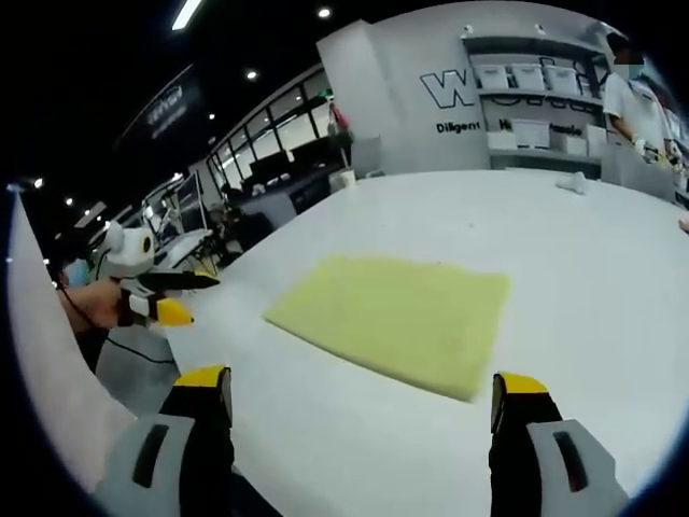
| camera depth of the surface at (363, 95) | 207.9 cm |
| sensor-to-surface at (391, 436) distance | 18.1 cm |
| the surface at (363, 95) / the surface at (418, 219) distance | 241.0 cm |
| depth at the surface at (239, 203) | 268.5 cm |
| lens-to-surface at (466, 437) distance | 15.4 cm |
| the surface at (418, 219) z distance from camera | 57.5 cm |
